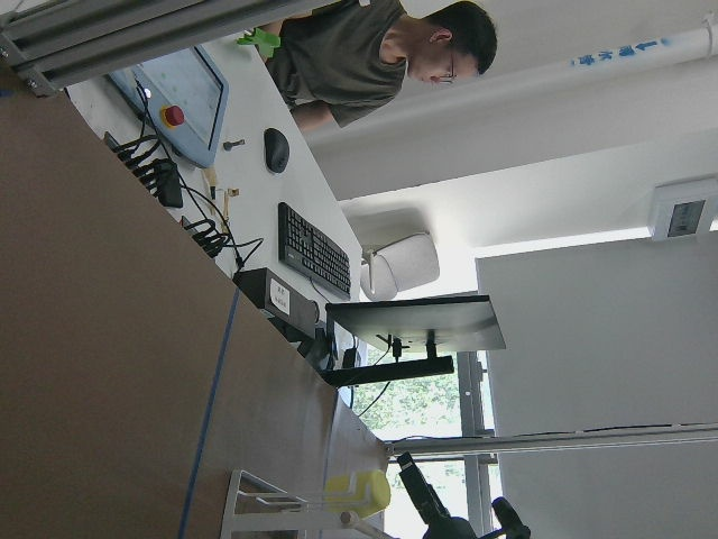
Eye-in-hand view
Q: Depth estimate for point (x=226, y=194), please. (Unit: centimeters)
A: That's 98.4 cm.
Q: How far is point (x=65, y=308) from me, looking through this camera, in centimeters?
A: Its depth is about 48.2 cm.
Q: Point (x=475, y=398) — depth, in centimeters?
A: Approximately 276.3 cm.
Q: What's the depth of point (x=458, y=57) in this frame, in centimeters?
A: Close to 152.7 cm.
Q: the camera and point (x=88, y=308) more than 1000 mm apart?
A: Nope.
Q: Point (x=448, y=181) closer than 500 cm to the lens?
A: Yep.
